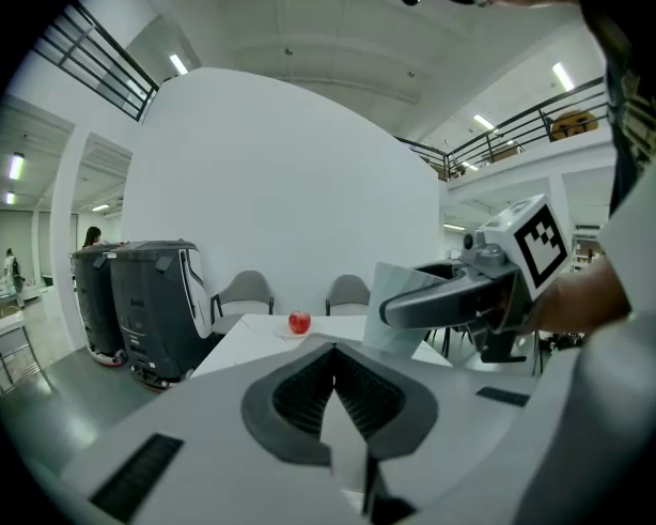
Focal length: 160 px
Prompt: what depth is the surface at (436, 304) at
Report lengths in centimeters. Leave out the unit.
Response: 10.3

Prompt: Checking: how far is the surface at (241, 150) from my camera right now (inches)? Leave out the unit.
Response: 50.6

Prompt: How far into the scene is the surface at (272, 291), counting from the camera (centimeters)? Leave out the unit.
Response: 145.3

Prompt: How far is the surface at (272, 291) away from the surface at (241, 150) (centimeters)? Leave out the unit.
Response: 141.6

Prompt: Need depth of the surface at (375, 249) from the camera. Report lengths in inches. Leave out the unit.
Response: 60.0

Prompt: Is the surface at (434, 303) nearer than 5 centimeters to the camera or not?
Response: no

